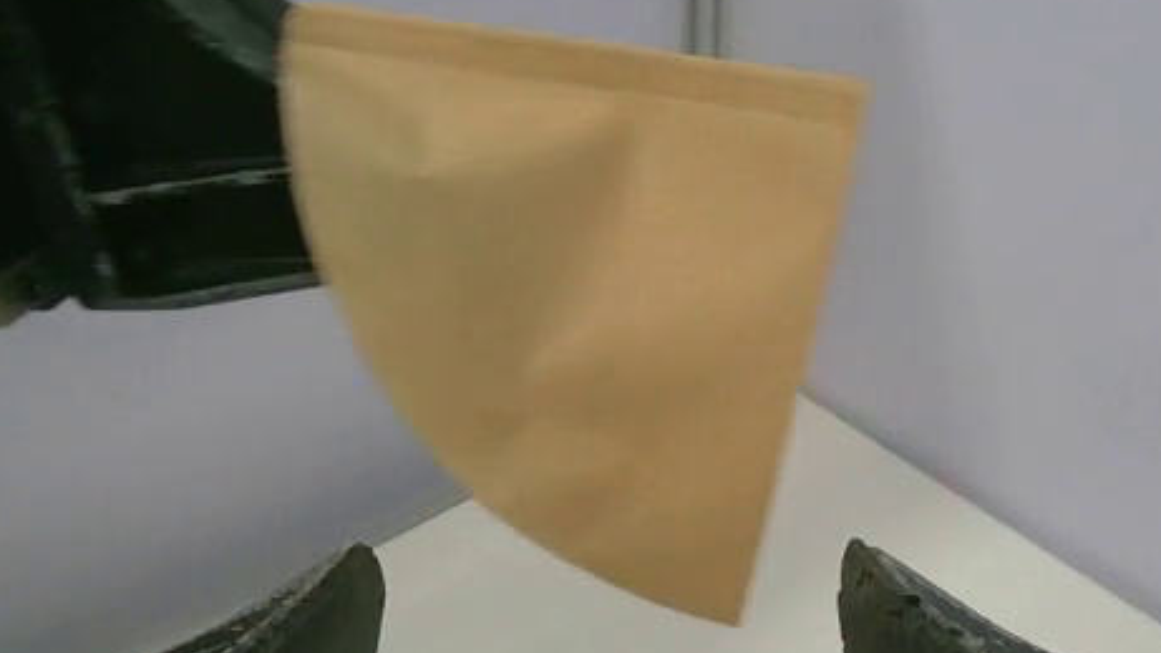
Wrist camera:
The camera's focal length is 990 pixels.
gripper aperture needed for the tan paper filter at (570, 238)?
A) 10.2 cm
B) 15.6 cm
A
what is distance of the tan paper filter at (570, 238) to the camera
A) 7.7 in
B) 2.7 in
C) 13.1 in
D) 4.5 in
A
